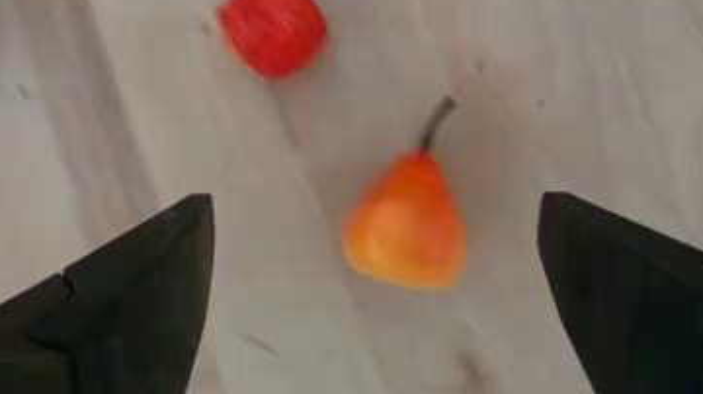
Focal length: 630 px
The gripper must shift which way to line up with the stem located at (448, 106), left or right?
right
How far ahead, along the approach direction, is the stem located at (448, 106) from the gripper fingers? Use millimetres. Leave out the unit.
72
